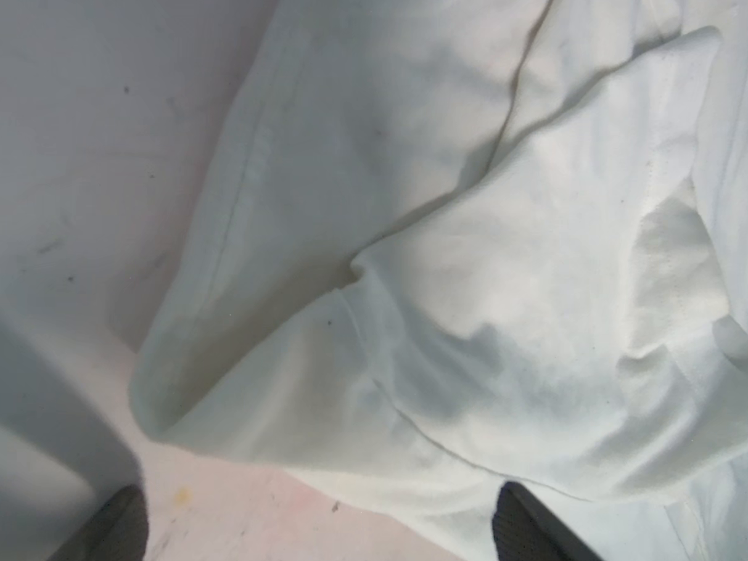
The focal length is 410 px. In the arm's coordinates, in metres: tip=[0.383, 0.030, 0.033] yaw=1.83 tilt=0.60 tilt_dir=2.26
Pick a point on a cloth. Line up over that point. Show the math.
Cloth: pixel (474, 25)
Going straight down, the gripper lands at: (286, 468)
Offset right in the picture: about 0.070 m
Offset up in the picture: about 0.107 m
Picture right, in the arm's axes = (cos(yaw), sin(yaw)) = (cos(1.83), sin(1.83)) = (-0.256, 0.967)
Picture up, in the arm's axes = (-sin(yaw), cos(yaw)) = (-0.967, -0.256)
Move = offset right * picture right + offset up * picture up = 0.070 * (-0.256, 0.967) + 0.107 * (-0.967, -0.256) = (-0.121, 0.040) m
Target = tip + move = (0.383, 0.030) + (-0.121, 0.040) = (0.262, 0.070) m
Distance to move = sqrt((-0.121)^2 + 0.040^2) = 0.127 m
Lined up already (within 0.02 m)? 0.127 >= 0.02, so no
